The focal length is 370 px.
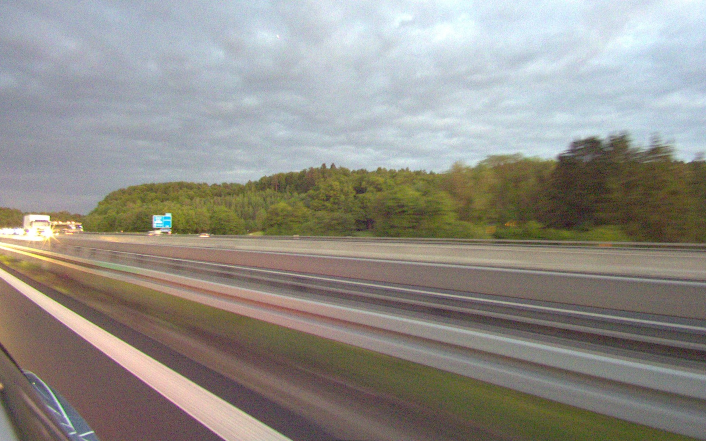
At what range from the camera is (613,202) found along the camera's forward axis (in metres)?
61.9

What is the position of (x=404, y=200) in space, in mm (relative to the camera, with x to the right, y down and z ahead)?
(9577, -3064, 61335)

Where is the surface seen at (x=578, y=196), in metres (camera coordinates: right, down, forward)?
(42.48, -4.03, 67.50)

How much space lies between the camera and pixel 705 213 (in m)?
61.5

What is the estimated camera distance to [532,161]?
79562mm

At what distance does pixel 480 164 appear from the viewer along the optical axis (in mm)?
74841

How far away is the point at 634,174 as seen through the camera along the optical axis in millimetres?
59236

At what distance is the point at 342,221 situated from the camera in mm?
76161

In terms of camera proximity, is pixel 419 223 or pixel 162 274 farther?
pixel 419 223

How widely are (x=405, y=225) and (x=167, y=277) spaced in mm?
50828

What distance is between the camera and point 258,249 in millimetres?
30932

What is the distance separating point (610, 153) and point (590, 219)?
38.8 ft

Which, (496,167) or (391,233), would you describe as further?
(496,167)

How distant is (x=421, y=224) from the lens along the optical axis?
210ft

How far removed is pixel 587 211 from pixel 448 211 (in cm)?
2829

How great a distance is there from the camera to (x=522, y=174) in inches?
2925

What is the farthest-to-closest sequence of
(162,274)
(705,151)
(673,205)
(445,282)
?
(705,151) > (673,205) > (162,274) > (445,282)

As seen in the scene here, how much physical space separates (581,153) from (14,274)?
7893 centimetres

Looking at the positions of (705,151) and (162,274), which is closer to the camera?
(162,274)

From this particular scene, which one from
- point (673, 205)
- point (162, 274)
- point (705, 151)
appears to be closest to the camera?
point (162, 274)

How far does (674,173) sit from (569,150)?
16606 millimetres

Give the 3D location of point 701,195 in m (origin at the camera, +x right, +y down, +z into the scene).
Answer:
(58.80, -3.83, 61.01)

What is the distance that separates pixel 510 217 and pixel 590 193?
56.5 feet
